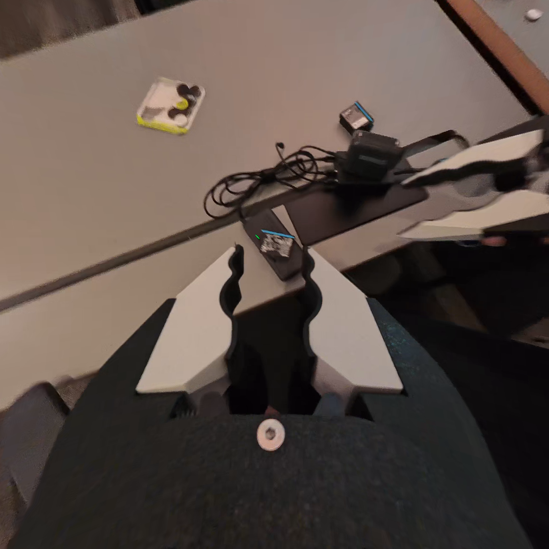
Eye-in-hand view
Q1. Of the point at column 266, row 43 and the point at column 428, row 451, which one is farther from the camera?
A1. point at column 266, row 43

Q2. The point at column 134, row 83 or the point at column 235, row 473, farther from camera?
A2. point at column 134, row 83

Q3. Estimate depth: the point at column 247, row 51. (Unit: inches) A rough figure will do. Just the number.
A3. 21

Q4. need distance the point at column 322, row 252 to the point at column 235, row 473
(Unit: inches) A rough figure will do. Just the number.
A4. 15

